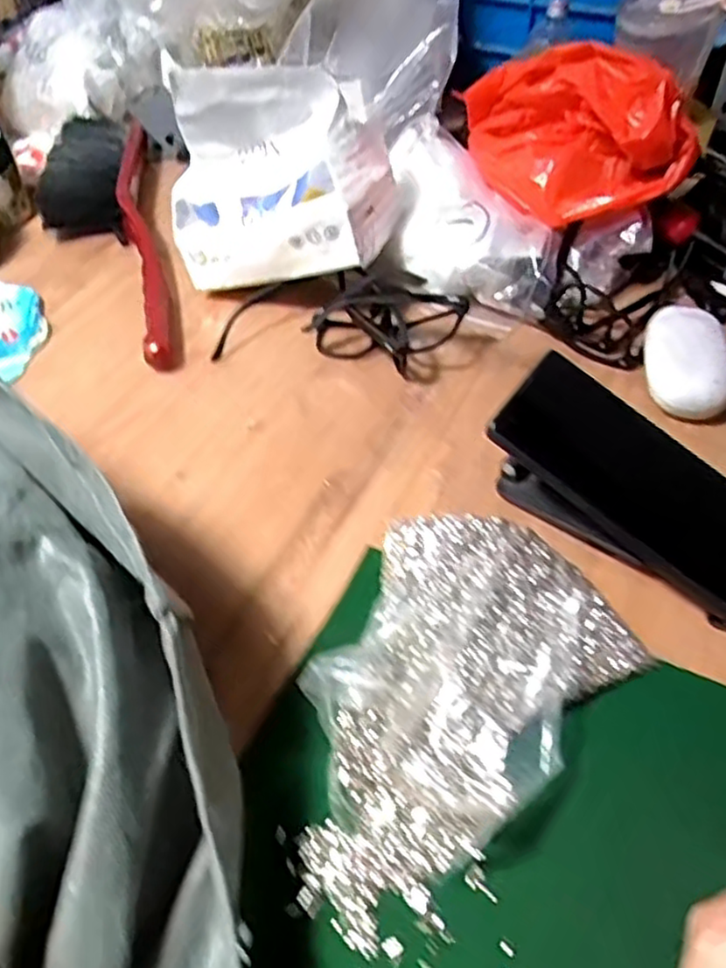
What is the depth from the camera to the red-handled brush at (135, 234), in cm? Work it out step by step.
Edge pixels: (131, 124), (173, 370)
True span parallel to the image plane: about 22.4 cm
Span in pixels = sqrt((173 - 131)^2 + (370 - 124)^2) = 250 px
Focal length: about 700 px
Distance from the camera = focal length * true span / span in pixels = 700 * 22.4 / 250 = 62.7 cm
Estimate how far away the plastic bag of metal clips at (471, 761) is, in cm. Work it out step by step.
Edge pixels: (569, 561), (303, 908)
True span parallel to the image plane: about 21.5 cm
Span in pixels = sqrt((569 - 303)^2 + (908 - 561)^2) = 437 px
Distance from the camera = focal length * true span / span in pixels = 700 * 21.5 / 437 = 34.4 cm
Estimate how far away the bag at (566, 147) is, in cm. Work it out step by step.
Edge pixels: (476, 166), (684, 97)
True span parallel to the image plane: about 16.4 cm
Span in pixels = sqrt((684 - 476)^2 + (166 - 97)^2) = 219 px
Distance from the camera = focal length * true span / span in pixels = 700 * 16.4 / 219 = 52.4 cm
